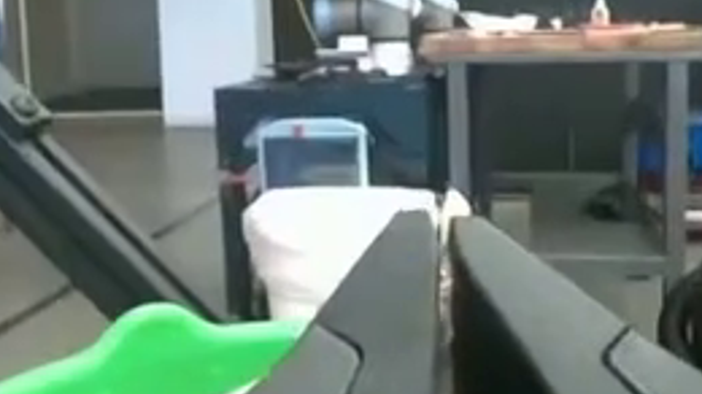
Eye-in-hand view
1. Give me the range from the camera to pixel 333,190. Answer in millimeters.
2146 millimeters or so.
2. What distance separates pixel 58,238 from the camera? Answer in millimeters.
267 millimeters.
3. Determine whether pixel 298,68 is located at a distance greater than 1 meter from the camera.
Yes
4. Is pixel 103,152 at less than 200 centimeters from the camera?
No
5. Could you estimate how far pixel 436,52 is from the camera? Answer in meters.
Looks like 2.033 meters.
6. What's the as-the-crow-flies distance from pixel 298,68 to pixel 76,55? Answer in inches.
87.9 inches or so.
